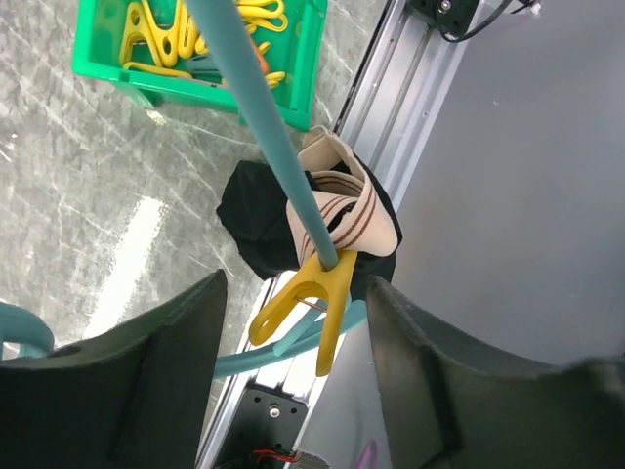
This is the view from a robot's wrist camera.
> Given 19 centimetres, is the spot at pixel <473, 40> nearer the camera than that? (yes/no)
No.
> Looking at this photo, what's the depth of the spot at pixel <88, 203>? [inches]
I'd estimate 13.6 inches.
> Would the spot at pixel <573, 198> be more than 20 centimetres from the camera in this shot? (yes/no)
Yes.
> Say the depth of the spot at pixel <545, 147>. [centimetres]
I'd estimate 42.7 centimetres.
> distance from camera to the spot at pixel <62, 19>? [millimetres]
Close to 330 millimetres.
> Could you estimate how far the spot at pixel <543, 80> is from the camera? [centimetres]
Depth: 42.0 centimetres.
